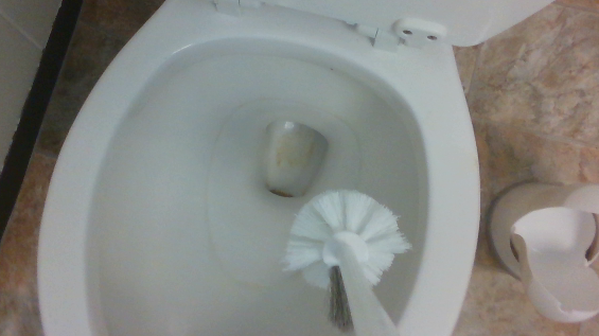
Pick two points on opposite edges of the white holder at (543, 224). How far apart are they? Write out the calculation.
Real span: about 16.0 cm
Edge pixels: (543, 183), (543, 314)
Apparent span = 314 - 183 = 131 px
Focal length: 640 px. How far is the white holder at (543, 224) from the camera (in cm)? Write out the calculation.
Depth = focal length * real span / apparent span = 640 * 16.0 / 131 = 78.2 cm
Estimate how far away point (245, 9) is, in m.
0.564
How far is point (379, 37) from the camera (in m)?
0.532
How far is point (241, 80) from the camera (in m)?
0.651
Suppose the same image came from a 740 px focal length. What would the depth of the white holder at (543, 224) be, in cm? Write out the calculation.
Depth = focal length * real span / apparent span = 740 * 16.0 / 131 = 90.4 cm
